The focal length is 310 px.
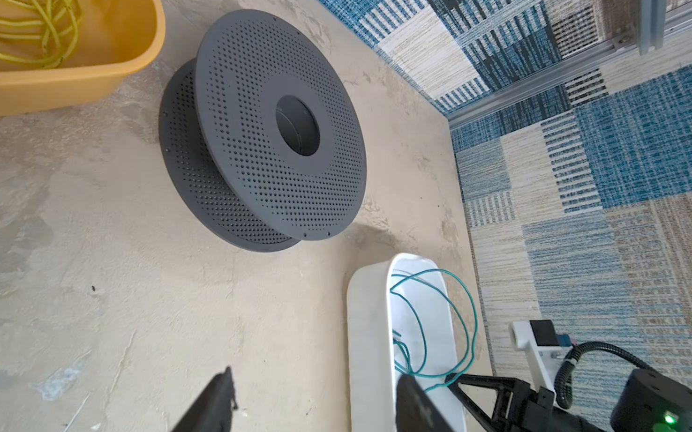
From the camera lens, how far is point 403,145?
1.991 ft

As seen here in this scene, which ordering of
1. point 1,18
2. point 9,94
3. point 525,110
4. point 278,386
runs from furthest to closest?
point 525,110 → point 278,386 → point 1,18 → point 9,94

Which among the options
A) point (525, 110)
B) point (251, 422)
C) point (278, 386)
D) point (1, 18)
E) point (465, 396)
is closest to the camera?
point (1, 18)

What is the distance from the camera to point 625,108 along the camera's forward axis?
688 millimetres

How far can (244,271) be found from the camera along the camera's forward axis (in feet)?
0.926

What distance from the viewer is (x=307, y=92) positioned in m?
0.302

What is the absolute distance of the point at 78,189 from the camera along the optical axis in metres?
0.195

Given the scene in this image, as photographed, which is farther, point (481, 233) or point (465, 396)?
point (481, 233)

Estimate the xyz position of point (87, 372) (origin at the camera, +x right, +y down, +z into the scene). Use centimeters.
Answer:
(-16.1, 9.1, 18.0)

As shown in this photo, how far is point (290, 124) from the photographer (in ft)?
0.968

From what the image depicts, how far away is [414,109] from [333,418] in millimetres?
567

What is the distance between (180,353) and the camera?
0.225 m

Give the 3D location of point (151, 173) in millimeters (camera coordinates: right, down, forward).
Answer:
(-155, -31, 234)

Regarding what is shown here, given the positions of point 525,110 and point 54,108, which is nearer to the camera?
point 54,108

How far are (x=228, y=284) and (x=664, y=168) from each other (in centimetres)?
78.9

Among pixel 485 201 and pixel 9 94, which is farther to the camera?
pixel 485 201

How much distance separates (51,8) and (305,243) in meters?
0.271

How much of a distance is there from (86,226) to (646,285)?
84.0cm

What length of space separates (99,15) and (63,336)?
0.215 meters

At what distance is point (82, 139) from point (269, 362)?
22.4 centimetres

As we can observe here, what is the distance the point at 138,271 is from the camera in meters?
0.213

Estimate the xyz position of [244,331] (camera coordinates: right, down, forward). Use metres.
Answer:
(-0.091, 0.095, 0.270)

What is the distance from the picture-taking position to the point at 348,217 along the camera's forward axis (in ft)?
1.013
